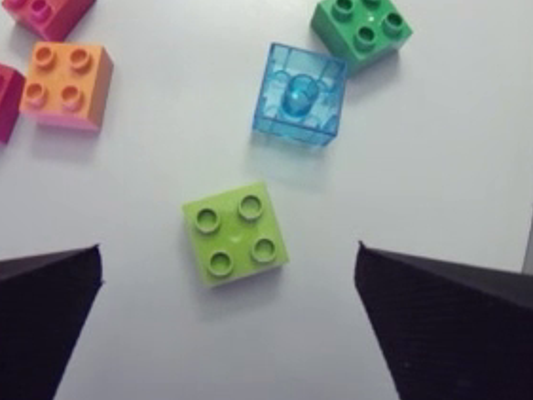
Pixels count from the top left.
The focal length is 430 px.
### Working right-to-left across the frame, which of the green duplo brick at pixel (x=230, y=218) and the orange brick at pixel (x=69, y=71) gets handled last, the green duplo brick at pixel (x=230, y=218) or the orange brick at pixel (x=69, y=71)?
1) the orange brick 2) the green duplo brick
1

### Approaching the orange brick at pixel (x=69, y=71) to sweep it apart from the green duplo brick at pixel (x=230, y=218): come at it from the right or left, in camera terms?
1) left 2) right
2

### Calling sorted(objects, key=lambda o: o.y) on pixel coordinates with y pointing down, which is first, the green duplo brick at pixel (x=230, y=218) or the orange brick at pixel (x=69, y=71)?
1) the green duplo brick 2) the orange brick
2

